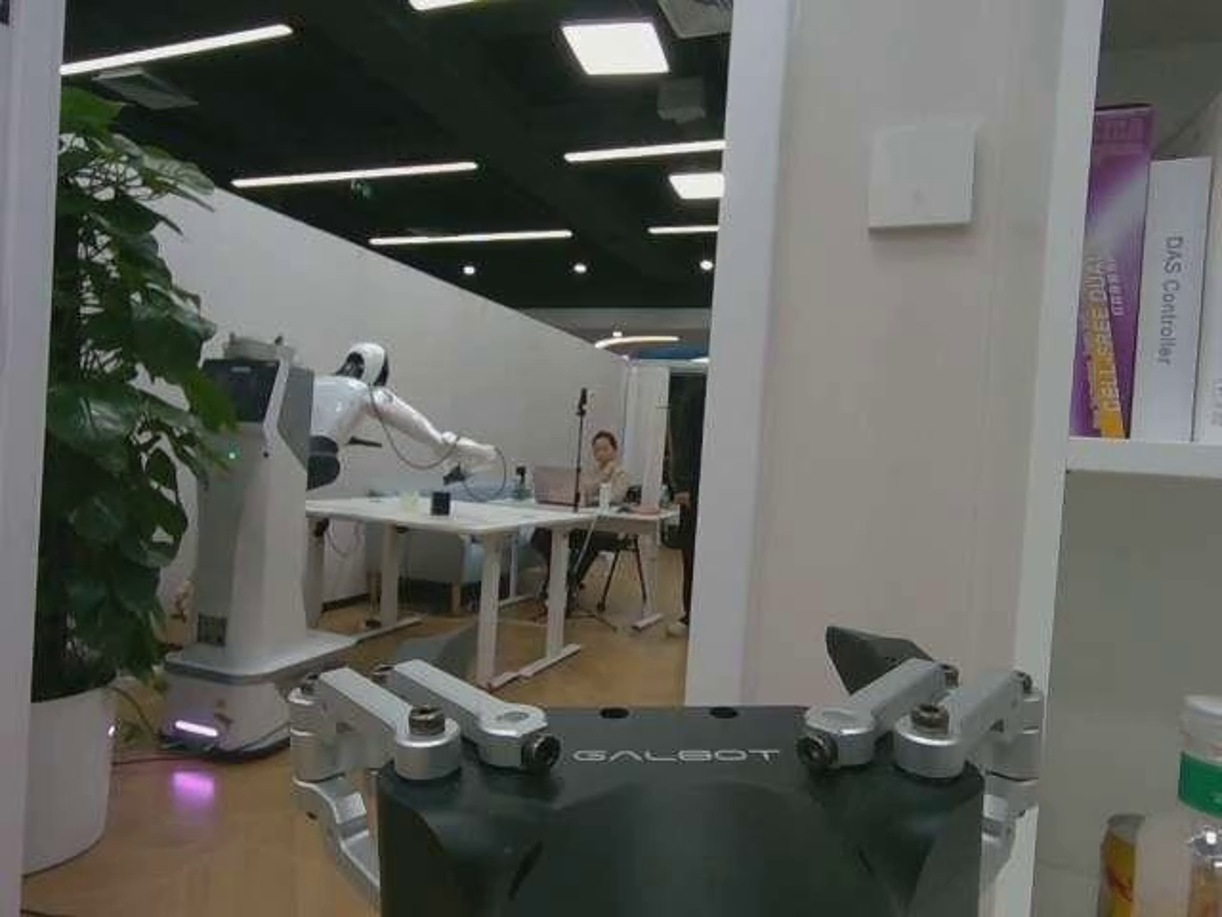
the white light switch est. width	8.4cm
